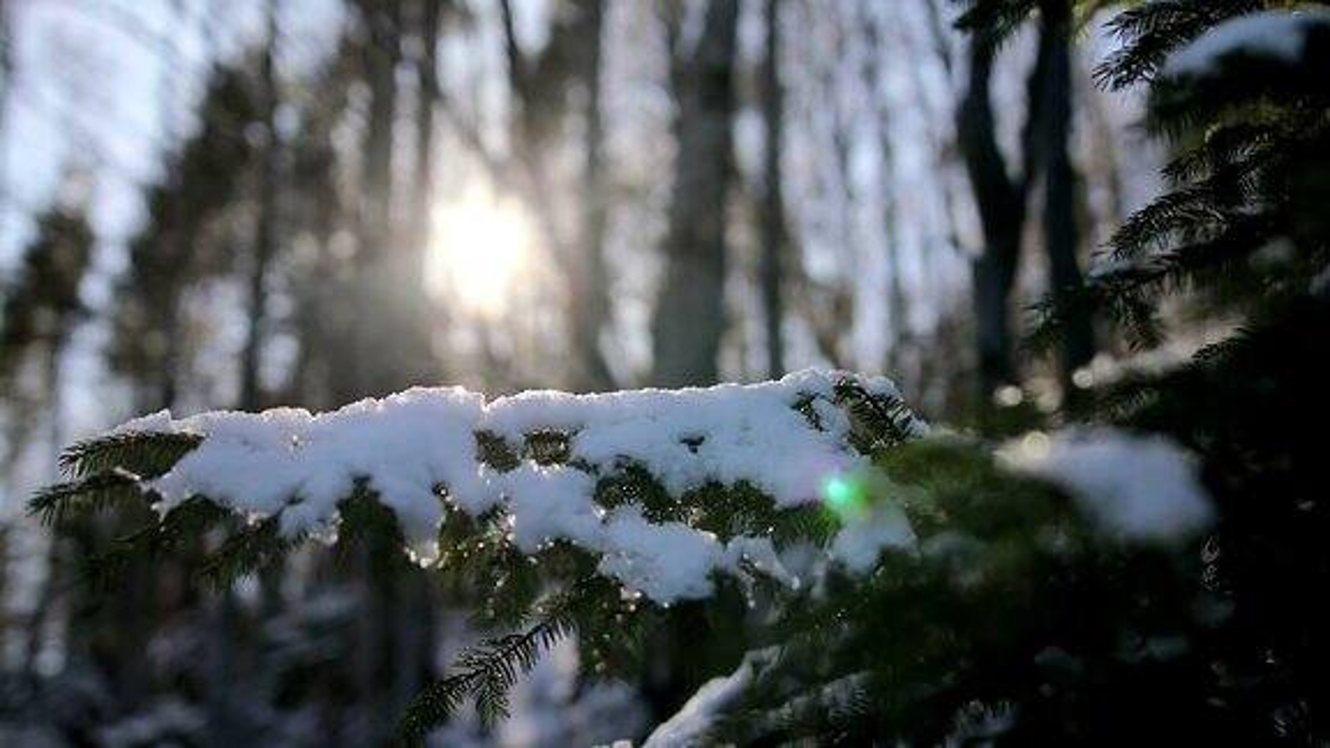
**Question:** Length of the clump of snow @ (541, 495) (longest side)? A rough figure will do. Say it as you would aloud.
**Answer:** Three hundred forty millimetres

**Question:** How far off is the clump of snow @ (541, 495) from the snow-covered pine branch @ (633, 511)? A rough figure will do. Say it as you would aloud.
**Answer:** Forty-two millimetres

